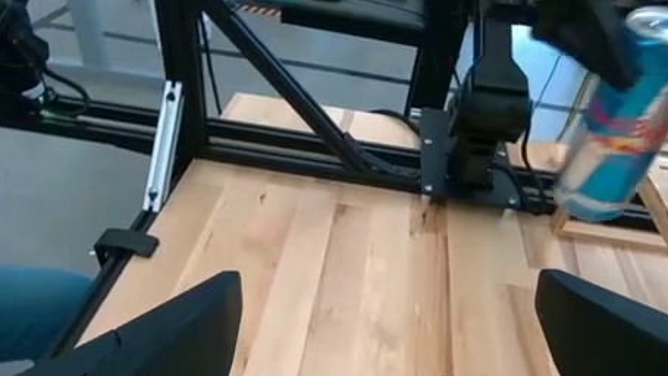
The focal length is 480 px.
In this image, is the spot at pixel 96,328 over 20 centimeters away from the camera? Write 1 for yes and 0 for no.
1
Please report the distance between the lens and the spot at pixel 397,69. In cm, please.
271.2 centimeters
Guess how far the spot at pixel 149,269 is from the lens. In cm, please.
48.3 centimeters
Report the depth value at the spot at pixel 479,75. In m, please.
0.524 meters
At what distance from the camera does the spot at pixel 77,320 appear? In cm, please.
42.8 centimeters
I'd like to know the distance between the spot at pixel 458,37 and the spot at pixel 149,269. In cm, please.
71.2 centimeters
